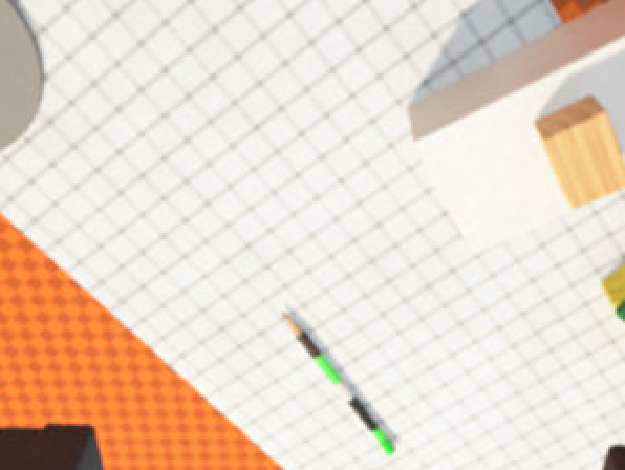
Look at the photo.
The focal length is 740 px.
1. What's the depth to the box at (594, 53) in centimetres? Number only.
29.5
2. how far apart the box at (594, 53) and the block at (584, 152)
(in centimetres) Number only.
4.0
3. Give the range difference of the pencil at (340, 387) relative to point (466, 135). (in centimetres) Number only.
12.4
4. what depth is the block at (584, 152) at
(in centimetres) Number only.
29.1
